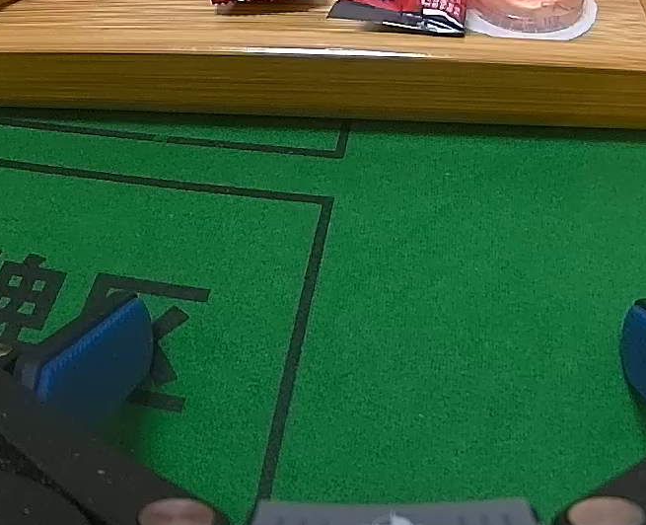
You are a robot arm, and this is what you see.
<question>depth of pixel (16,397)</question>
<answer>Approx. 8.2cm</answer>
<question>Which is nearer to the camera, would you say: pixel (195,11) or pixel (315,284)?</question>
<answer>Pixel (315,284)</answer>
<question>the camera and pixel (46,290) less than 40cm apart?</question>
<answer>Yes</answer>
